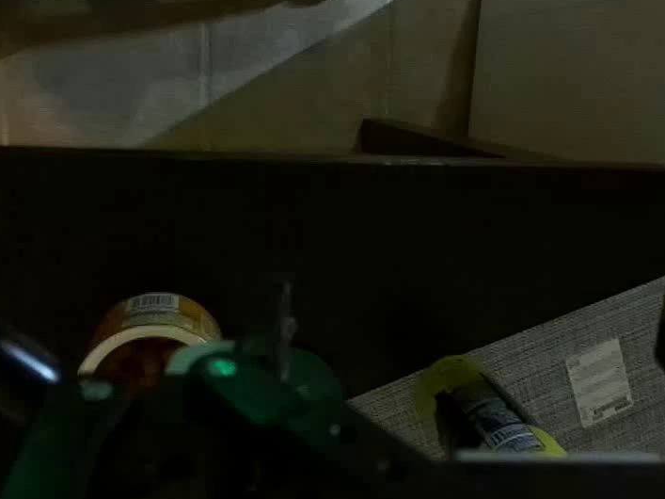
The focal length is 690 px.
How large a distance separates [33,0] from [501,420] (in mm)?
789

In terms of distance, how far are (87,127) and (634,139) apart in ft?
2.217

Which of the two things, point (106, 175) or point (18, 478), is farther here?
point (106, 175)

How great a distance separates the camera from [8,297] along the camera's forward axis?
421 mm

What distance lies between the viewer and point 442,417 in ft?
1.428

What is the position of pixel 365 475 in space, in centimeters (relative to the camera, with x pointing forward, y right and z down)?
(8.4, 0.4, 2.7)

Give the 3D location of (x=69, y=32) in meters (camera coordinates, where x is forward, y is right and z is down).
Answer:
(0.886, -0.338, -0.279)

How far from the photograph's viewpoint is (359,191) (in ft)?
1.453

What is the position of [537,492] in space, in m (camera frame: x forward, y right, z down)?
(0.089, 0.026, 0.031)

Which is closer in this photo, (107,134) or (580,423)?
(580,423)

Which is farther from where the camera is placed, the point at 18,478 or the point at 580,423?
the point at 580,423

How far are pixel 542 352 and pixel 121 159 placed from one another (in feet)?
1.035

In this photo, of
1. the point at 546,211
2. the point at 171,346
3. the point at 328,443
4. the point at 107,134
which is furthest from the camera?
the point at 107,134

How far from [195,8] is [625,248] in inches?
25.75

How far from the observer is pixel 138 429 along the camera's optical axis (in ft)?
0.356

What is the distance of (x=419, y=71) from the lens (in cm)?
98.2

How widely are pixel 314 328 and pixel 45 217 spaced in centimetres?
18.0

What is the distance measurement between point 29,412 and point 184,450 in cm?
2.5

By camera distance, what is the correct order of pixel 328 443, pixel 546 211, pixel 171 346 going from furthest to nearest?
pixel 546 211, pixel 171 346, pixel 328 443

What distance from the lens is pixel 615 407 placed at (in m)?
0.519

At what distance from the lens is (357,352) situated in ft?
1.542

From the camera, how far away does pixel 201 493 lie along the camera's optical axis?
0.386ft

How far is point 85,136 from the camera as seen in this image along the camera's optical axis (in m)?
0.921
